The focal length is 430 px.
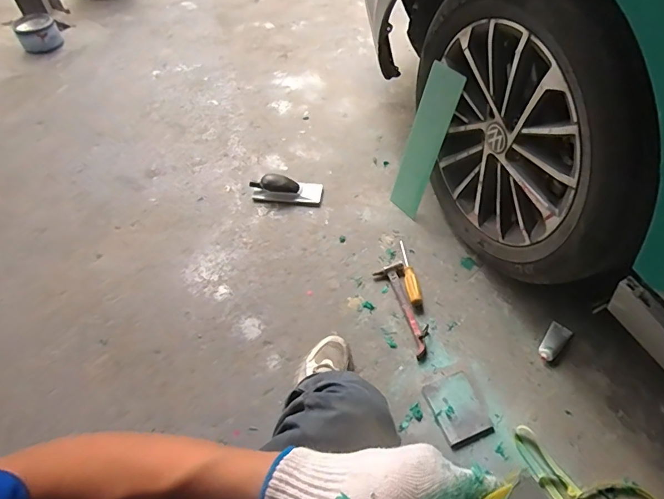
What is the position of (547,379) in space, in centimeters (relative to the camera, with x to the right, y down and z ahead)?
(44.5, 26.7, 87.4)

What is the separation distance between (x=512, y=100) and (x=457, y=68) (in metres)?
0.170

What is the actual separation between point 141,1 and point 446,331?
6.744ft

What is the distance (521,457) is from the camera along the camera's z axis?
0.791m

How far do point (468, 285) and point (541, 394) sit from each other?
0.277 m

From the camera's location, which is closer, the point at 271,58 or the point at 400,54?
the point at 400,54

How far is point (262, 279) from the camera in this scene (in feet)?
3.460

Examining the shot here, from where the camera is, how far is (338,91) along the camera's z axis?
152.4 centimetres

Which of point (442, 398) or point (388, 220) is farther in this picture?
point (388, 220)

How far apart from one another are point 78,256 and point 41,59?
1.016 m

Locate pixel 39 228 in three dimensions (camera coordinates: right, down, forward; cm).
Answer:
(-77.3, -5.8, 116.4)

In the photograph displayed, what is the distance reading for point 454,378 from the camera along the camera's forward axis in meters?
0.884

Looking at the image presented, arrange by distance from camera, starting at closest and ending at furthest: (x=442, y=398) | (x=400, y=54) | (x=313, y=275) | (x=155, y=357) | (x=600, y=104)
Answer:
(x=600, y=104) → (x=442, y=398) → (x=155, y=357) → (x=313, y=275) → (x=400, y=54)

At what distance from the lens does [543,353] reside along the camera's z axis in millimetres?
883

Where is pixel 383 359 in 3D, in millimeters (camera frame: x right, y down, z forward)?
(112, 235, 925)

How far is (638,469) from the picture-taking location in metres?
0.768

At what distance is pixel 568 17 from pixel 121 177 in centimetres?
116.7

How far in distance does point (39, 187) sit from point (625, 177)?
4.570 ft

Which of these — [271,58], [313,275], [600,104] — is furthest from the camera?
[271,58]

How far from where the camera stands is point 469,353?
920mm

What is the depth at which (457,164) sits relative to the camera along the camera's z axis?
1017mm

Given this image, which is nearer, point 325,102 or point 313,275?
point 313,275

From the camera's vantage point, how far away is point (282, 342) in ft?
3.135
